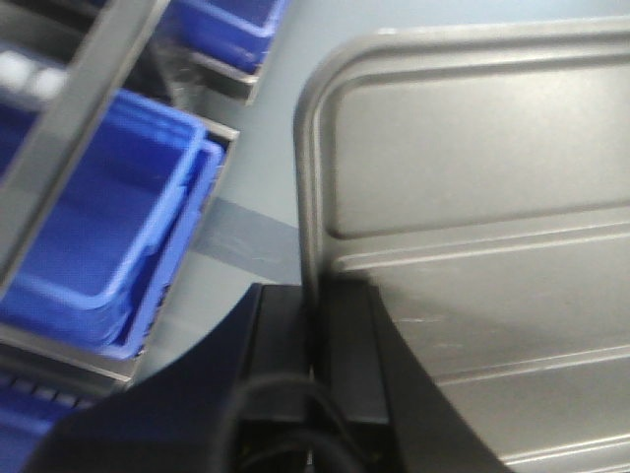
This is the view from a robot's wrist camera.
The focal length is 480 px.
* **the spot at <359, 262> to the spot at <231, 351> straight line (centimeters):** 4.4
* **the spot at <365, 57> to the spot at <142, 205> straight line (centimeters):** 88.1
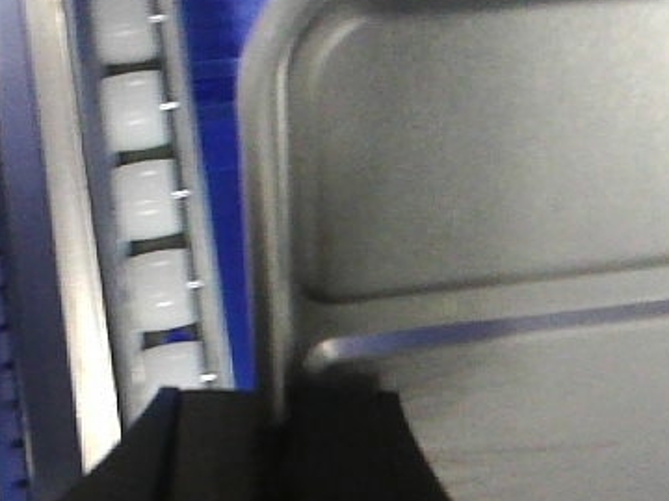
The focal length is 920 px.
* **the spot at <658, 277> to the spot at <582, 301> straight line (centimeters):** 1.2
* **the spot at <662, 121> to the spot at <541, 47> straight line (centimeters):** 2.0
